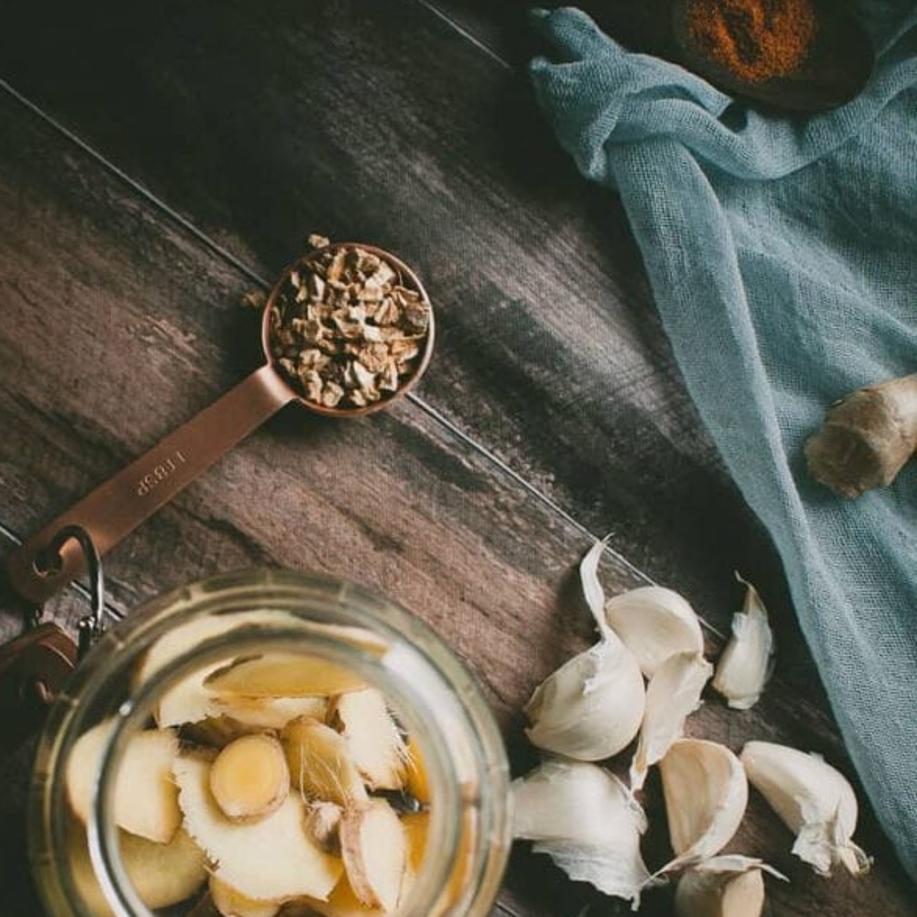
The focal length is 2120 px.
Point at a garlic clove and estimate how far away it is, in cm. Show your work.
Position in the image: (589, 691)
Endpoints: (578, 758), (602, 544)
Apparent span = √((602 - 578)² + (758 - 544)²) = 215 px
True span ≈ 5.4 cm
Distance = focal length × true span / apparent span = 2120 × 5.4 / 215 = 53.2 cm
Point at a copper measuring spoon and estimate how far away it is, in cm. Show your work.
Position in the image: (189, 453)
Endpoints: (13, 585), (421, 281)
Apparent span = √((421 - 13)² + (585 - 281)²) = 509 px
True span ≈ 12.7 cm
Distance = focal length × true span / apparent span = 2120 × 12.7 / 509 = 52.9 cm
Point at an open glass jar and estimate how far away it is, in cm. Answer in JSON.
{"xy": [308, 834], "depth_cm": 44.2}
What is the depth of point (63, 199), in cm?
54.3
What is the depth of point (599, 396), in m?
0.557
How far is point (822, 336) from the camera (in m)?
0.564
